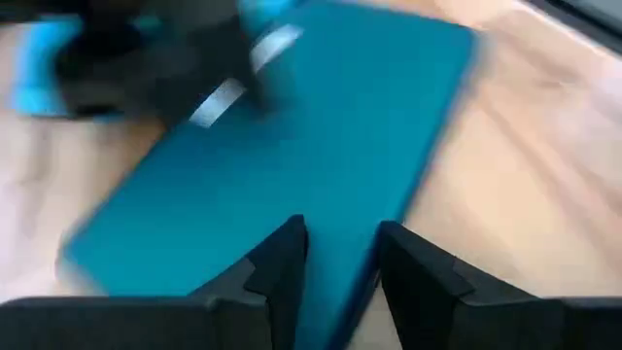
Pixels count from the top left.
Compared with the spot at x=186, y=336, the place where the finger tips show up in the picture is higher.
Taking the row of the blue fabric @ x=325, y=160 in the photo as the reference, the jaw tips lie below it.
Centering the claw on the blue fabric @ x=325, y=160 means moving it 6 millimeters left and 23 millimeters up.
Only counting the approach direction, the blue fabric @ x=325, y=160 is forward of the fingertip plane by 12 millimeters.
